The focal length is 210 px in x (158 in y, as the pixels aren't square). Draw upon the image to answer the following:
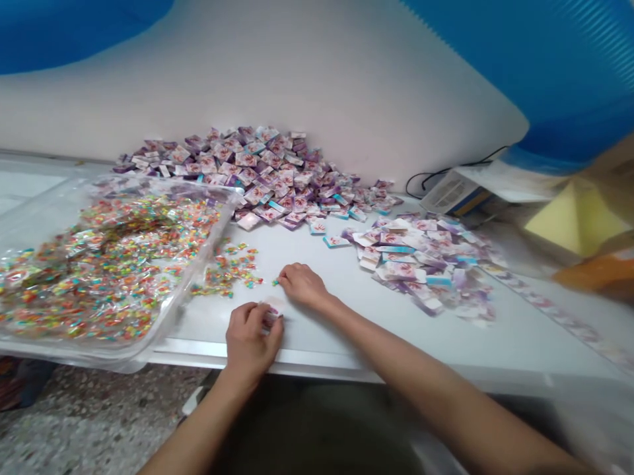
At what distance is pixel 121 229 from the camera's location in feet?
1.304

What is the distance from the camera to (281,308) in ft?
1.295

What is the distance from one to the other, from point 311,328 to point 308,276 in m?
0.121

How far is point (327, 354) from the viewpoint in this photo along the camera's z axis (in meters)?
0.363

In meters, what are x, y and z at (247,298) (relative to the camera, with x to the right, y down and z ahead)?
(-0.139, 0.162, 0.401)

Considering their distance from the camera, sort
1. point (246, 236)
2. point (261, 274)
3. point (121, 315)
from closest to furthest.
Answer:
1. point (121, 315)
2. point (261, 274)
3. point (246, 236)

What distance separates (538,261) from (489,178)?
13.49 inches

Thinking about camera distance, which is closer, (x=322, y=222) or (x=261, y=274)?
(x=261, y=274)

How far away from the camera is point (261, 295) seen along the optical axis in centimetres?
41.4

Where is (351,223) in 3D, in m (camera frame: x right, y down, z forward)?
(0.097, -0.052, 0.647)

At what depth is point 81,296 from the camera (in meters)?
0.286

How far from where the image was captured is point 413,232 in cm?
57.7

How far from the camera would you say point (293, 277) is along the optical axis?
0.389m

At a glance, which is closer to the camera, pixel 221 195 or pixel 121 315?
pixel 121 315

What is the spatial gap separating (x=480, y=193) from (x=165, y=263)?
87.8 cm

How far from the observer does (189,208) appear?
0.450 metres

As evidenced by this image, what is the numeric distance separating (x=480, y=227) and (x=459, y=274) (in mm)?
363

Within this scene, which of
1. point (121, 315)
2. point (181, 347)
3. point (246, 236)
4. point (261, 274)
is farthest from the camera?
point (246, 236)

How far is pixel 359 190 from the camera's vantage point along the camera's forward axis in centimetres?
73.8

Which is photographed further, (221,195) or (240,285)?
(221,195)

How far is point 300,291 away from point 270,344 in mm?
117

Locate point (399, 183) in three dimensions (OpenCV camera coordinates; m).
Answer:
(0.296, -0.264, 0.854)

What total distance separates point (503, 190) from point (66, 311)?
37.37 inches
